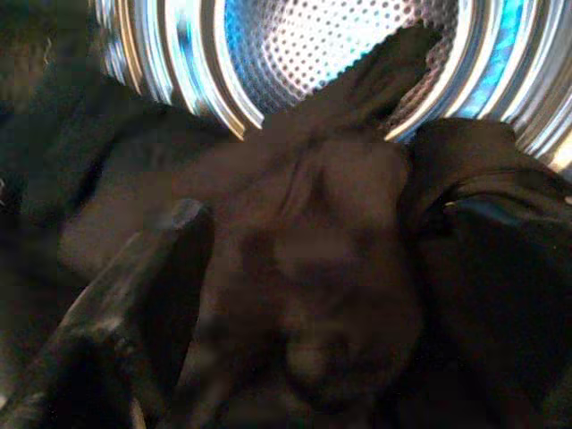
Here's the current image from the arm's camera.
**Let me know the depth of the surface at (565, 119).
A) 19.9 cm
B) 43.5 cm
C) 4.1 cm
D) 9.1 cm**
B

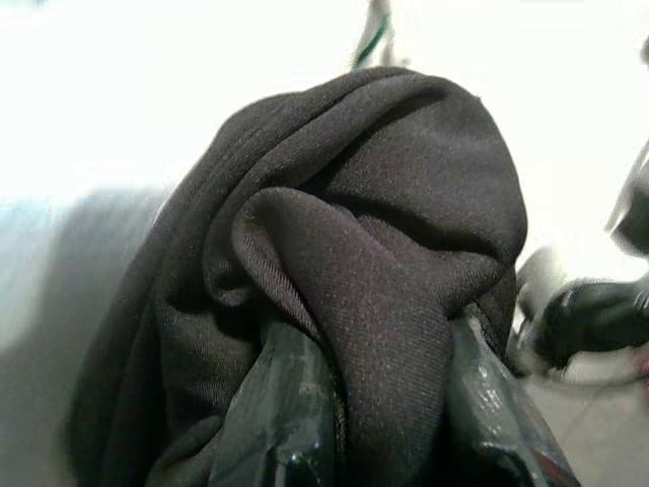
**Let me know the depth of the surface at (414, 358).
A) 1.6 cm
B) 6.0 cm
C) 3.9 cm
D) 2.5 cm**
B

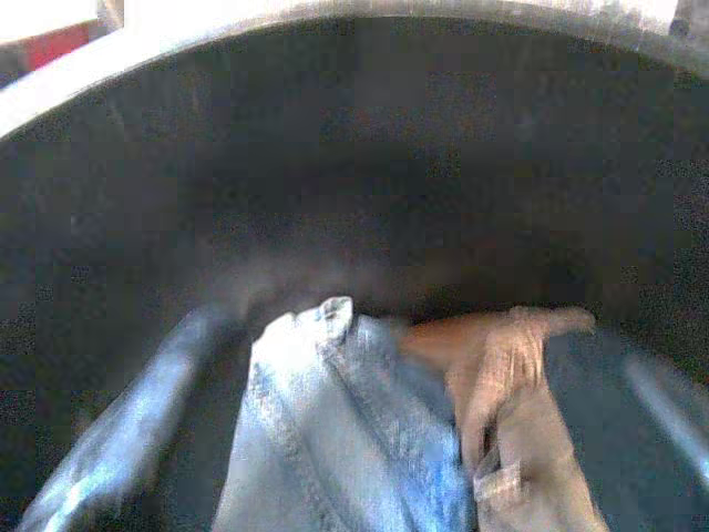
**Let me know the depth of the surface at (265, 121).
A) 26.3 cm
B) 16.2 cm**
B

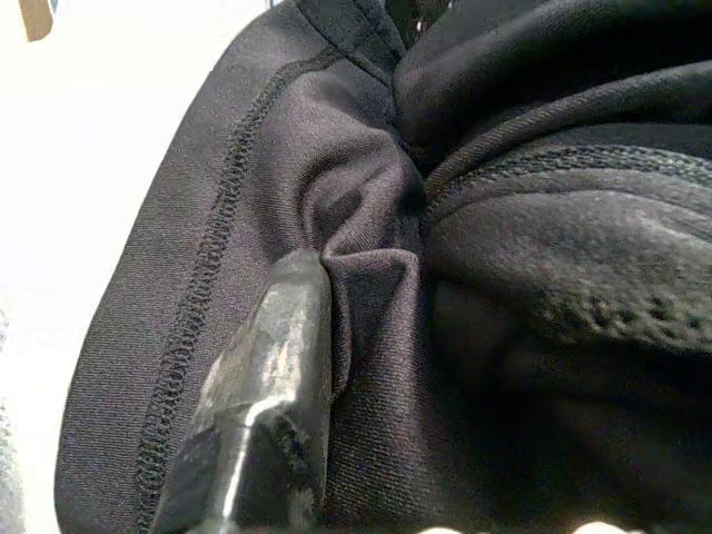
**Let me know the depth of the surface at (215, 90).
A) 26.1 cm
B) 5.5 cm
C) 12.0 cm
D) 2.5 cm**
C

